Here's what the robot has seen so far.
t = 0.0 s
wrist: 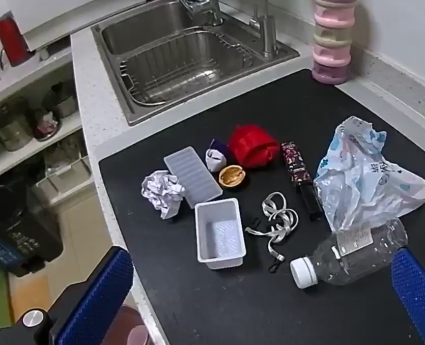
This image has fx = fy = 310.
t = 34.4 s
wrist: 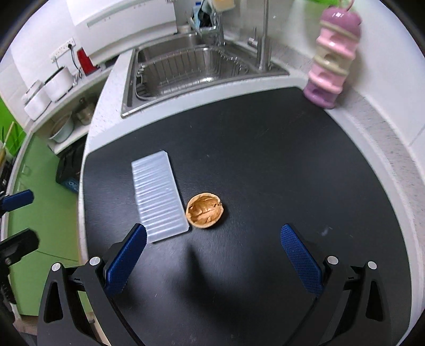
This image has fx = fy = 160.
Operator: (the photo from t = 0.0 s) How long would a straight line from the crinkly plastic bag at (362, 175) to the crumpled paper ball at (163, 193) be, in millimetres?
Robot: Approx. 244mm
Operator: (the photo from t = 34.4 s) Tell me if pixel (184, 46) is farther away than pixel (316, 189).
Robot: Yes
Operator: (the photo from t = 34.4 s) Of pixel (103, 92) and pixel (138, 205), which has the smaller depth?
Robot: Pixel (138, 205)
